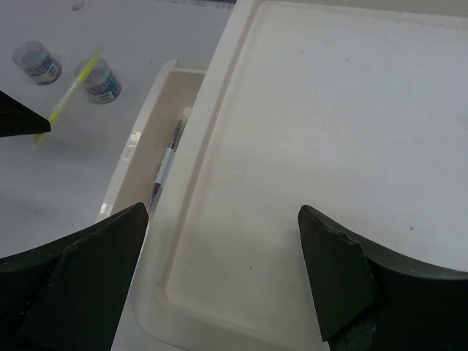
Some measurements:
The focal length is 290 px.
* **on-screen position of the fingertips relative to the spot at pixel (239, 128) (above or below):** below
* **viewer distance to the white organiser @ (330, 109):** 18.4 centimetres
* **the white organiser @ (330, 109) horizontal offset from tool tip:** 6.8 centimetres to the right
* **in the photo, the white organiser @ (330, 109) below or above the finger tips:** above
